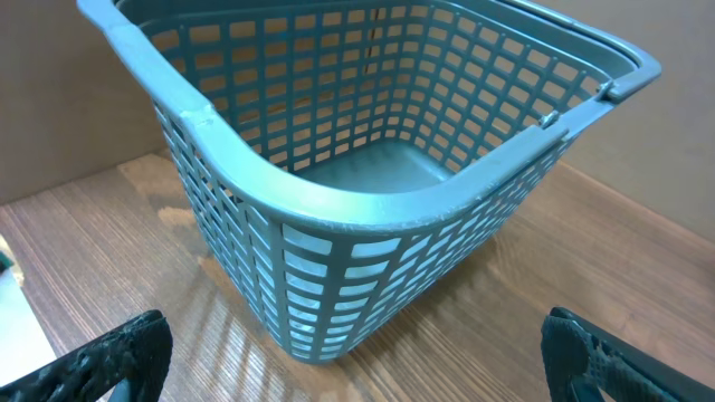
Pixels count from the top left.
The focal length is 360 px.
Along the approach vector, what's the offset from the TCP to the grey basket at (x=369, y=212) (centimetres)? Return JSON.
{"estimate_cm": 4}
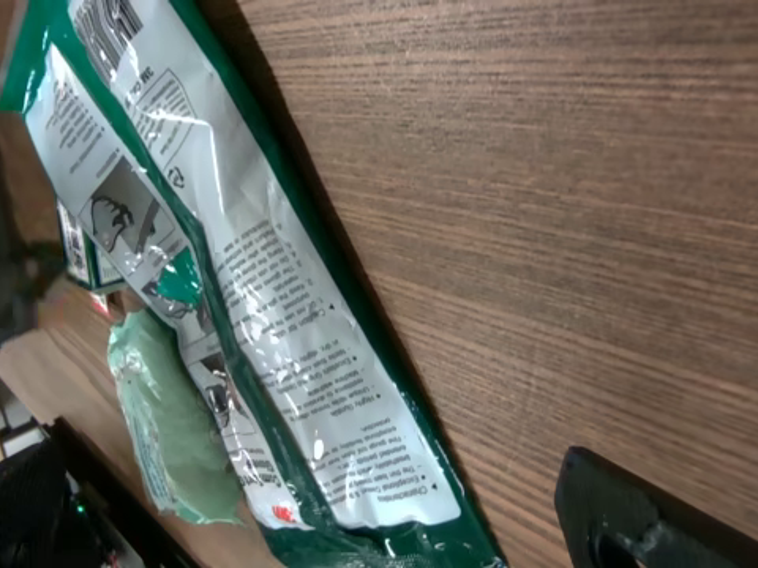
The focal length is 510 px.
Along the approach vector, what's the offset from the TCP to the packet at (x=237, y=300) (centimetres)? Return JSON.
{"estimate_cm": 10}
